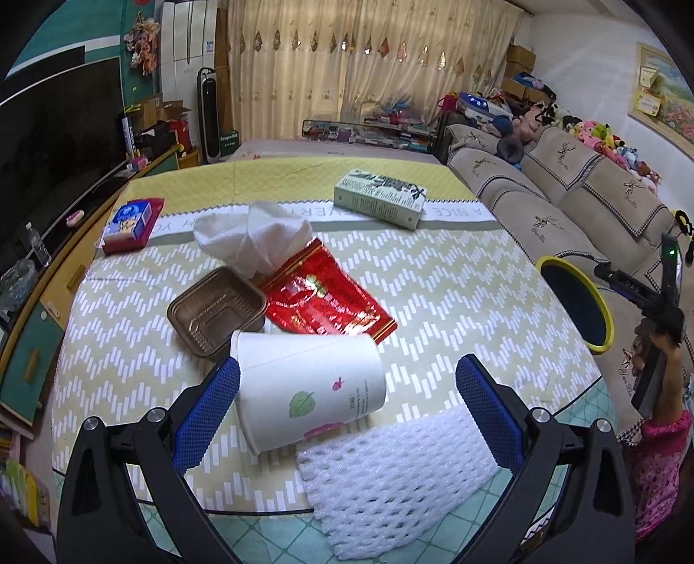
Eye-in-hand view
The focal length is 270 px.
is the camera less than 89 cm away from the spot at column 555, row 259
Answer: Yes.
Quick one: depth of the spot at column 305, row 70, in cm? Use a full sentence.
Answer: Seen from the camera, the spot at column 305, row 70 lies at a depth of 199.6 cm.
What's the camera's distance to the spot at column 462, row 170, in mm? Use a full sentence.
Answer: In camera coordinates, the spot at column 462, row 170 has a depth of 1684 mm.
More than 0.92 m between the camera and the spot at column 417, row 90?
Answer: Yes.
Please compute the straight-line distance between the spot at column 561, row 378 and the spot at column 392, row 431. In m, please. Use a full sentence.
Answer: The Euclidean distance from the spot at column 561, row 378 to the spot at column 392, row 431 measures 0.205 m.
